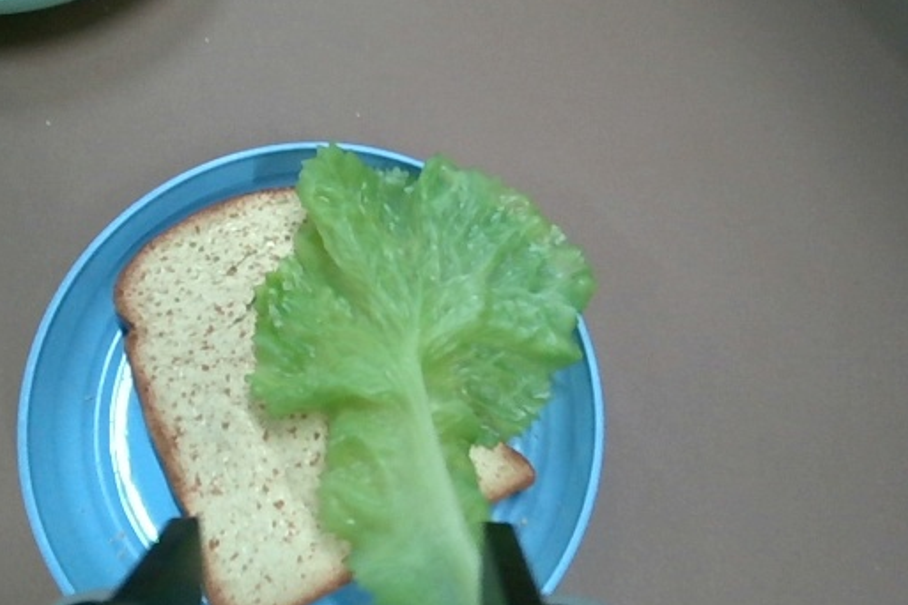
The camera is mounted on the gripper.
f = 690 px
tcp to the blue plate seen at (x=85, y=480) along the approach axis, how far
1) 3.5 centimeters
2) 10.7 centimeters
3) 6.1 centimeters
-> 3
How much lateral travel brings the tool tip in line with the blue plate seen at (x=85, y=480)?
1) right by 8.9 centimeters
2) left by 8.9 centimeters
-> 2
